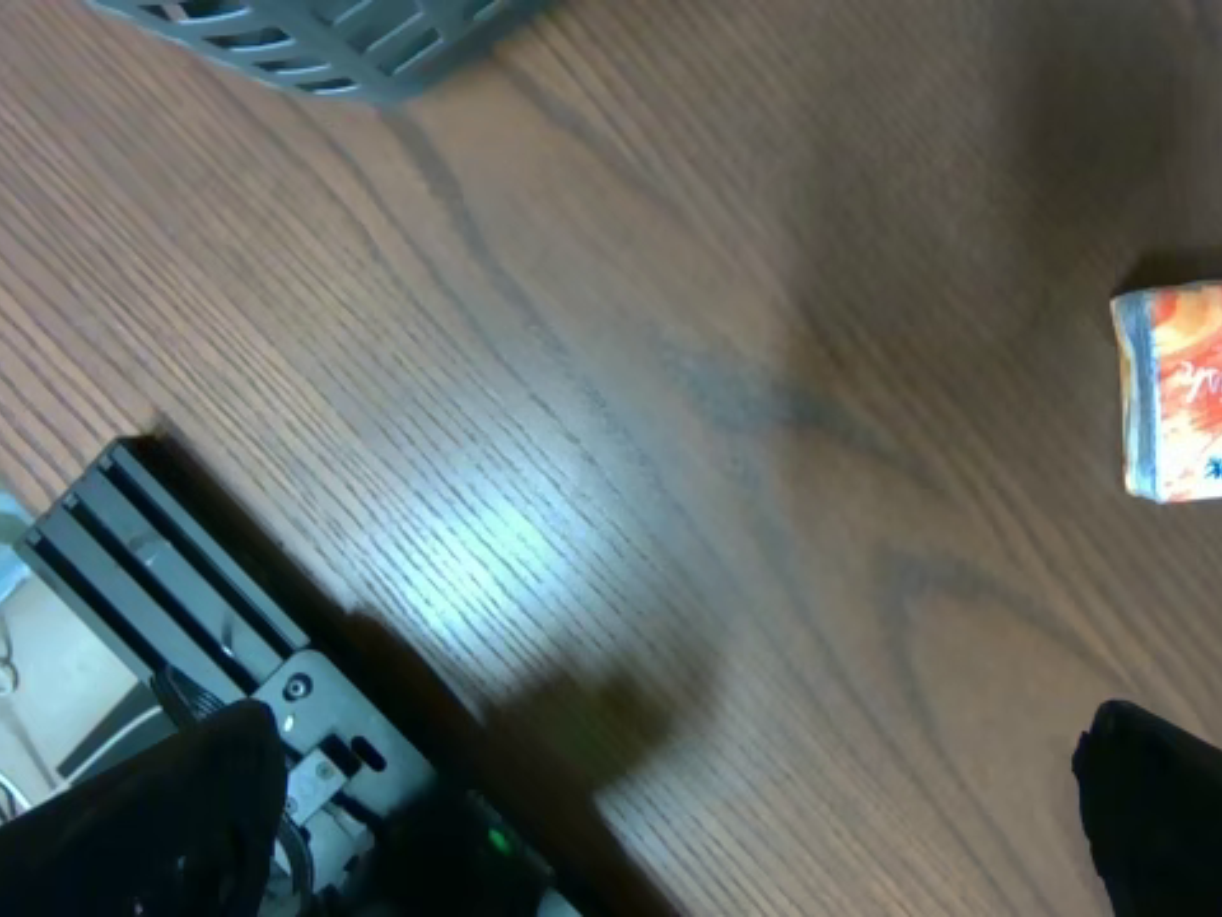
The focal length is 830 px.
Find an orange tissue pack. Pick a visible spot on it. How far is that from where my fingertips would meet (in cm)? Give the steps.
Where the fingertips would meet: pixel (665, 752), depth ≈ 9.5 cm
Orange tissue pack: pixel (1207, 332), depth ≈ 26.9 cm
Ahead = object depth − fingertip depth = 26.9 − 9.5 = 17.4 cm
Right of the fingertips ≈ 17.6 cm
Down from the fingertips ≈ -7.6 cm
Distance = √(ahead² + right² + down²) = √(17.4² + 17.6² + (-7.6)²) = 25.9 cm
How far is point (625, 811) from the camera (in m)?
0.33
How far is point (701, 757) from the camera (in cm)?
32.2
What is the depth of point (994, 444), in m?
0.31
